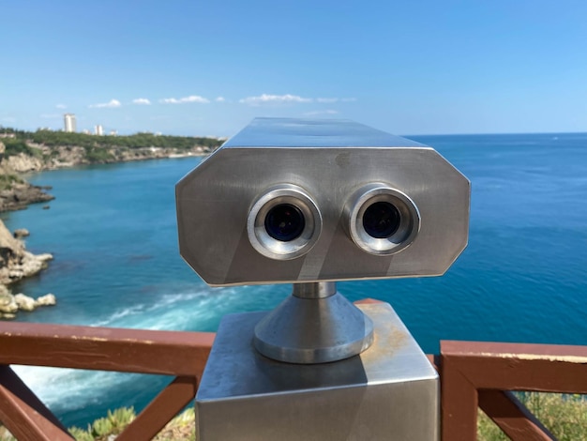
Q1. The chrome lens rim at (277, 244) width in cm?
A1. 6.2

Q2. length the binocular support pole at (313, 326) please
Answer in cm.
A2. 11.4

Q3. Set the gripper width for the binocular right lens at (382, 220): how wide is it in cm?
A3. 6.3

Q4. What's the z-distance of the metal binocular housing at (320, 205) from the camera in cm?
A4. 62.4

